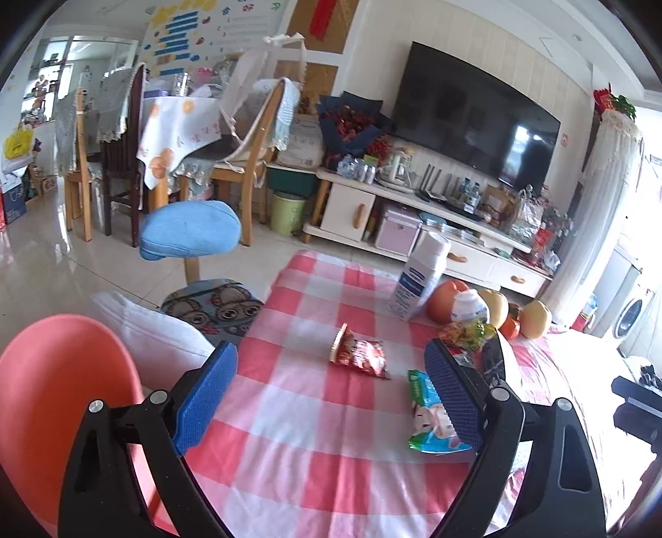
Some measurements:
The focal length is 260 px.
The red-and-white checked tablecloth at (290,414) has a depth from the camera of 210 millimetres.
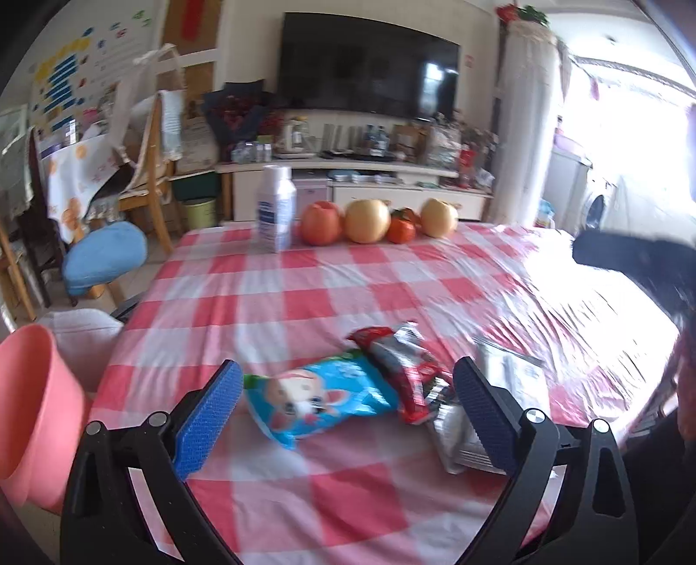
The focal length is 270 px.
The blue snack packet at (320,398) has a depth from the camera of 176 millimetres.
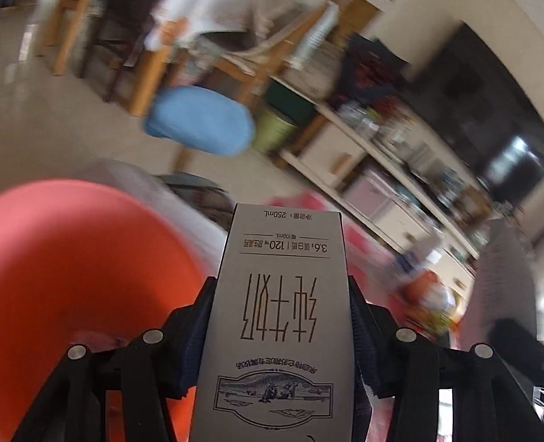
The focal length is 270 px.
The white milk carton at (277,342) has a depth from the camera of 88 millimetres.
